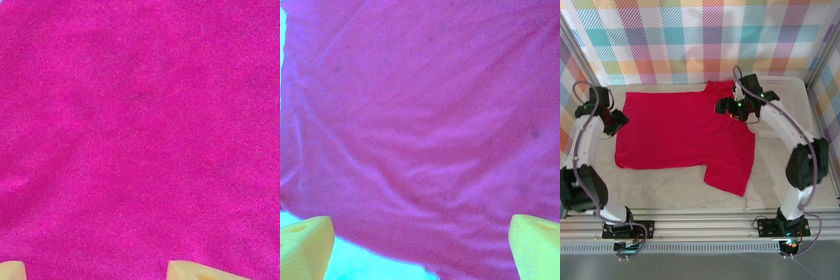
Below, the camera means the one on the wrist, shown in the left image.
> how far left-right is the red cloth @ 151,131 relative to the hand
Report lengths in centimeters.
My estimate is 4.7 cm to the right.
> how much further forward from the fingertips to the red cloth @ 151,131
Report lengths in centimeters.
19.3 cm in the pointing direction.
